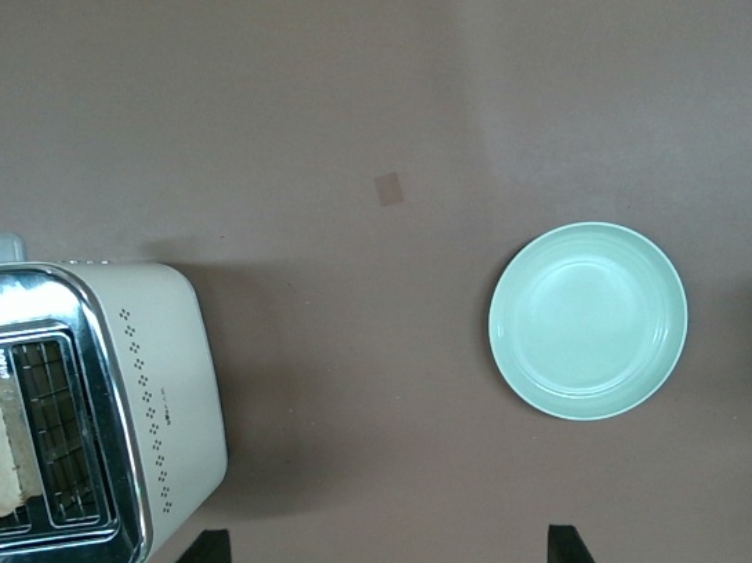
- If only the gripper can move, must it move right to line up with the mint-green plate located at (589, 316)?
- yes
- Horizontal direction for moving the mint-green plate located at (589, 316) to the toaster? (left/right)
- left
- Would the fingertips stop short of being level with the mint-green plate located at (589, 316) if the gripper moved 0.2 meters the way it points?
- yes
